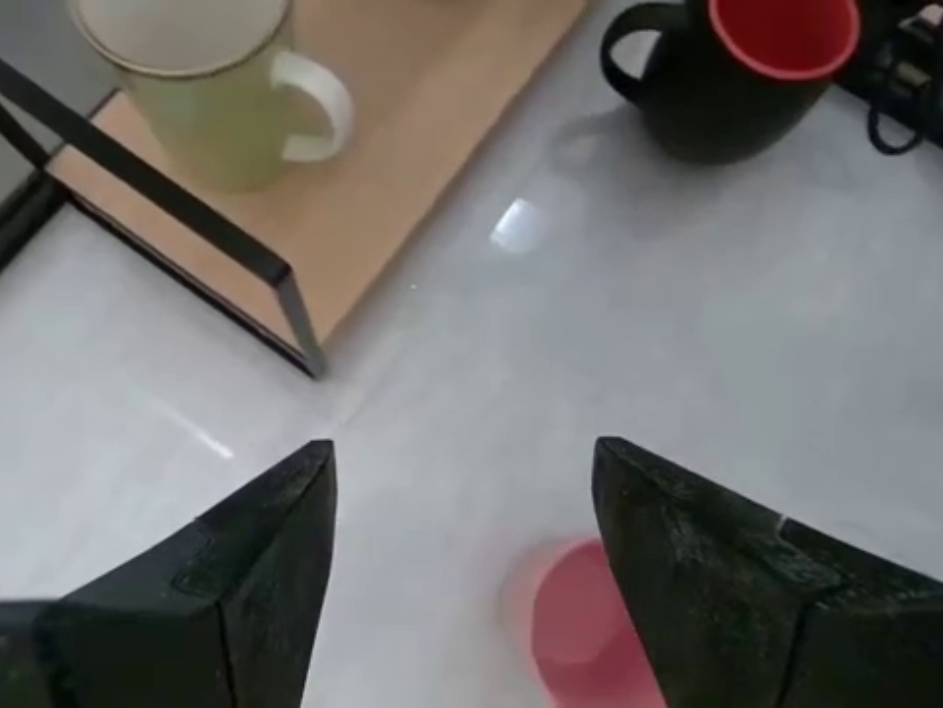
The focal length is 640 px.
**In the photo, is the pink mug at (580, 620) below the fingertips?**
Yes.

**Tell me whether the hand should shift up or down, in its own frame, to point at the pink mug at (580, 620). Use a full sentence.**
To aim directly at the pink mug at (580, 620), the end effector must shift, in its own frame, down.

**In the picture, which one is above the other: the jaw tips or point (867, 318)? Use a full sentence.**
In the picture, point (867, 318) is above the jaw tips.

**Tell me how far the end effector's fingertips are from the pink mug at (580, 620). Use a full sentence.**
The distance from the fingertips to the pink mug at (580, 620) is 29.9 cm.

